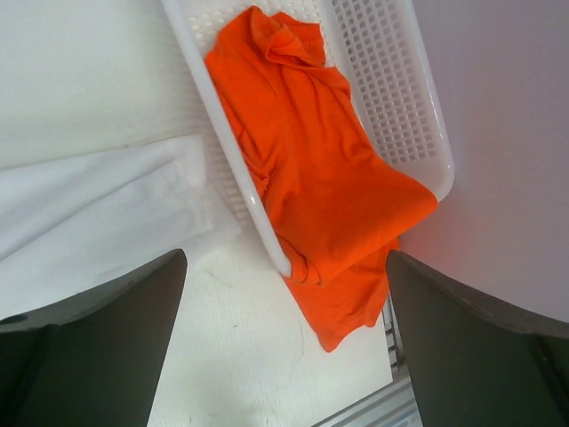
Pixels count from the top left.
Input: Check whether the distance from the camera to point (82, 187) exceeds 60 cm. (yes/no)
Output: no
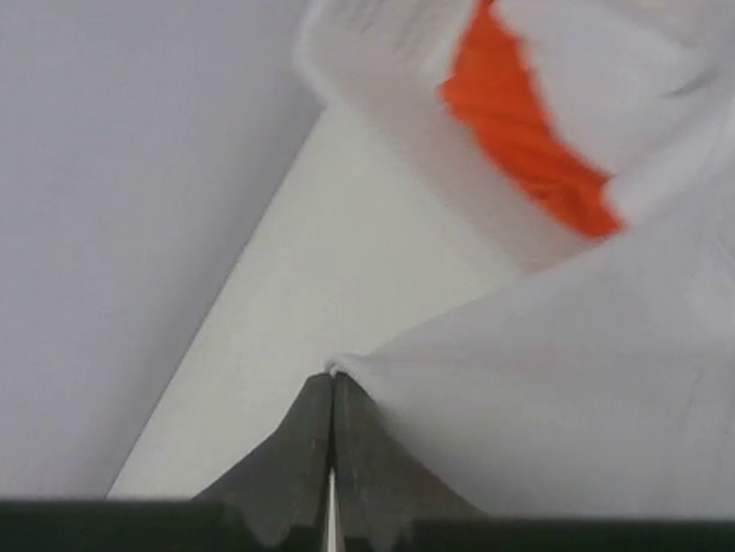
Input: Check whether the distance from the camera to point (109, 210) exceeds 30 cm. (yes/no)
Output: yes
